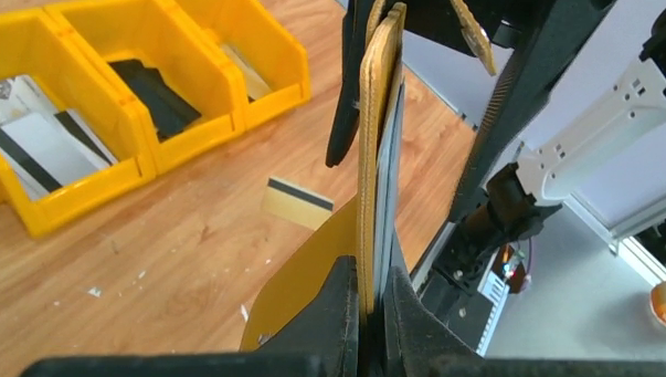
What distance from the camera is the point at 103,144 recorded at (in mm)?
501

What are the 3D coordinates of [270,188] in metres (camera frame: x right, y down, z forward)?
(-0.073, 0.001, 0.576)

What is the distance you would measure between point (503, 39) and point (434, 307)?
0.453m

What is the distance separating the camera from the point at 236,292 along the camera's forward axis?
0.487 metres

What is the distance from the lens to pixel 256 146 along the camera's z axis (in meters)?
0.602

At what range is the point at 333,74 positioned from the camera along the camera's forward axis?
0.745 metres

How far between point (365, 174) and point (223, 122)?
462 mm

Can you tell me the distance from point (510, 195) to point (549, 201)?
0.156 feet

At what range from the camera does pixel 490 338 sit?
0.598 m

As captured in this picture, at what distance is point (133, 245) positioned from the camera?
1.537ft

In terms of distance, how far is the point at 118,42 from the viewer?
1.845 ft

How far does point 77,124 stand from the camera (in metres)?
0.499

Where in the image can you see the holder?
(380, 139)

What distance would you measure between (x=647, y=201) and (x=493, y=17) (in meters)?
0.812

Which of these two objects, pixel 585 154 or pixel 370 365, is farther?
pixel 585 154

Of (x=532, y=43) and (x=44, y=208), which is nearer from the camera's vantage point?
(x=532, y=43)

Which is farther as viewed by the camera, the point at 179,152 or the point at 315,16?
the point at 315,16

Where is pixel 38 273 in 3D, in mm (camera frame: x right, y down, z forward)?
(-247, 72, 420)
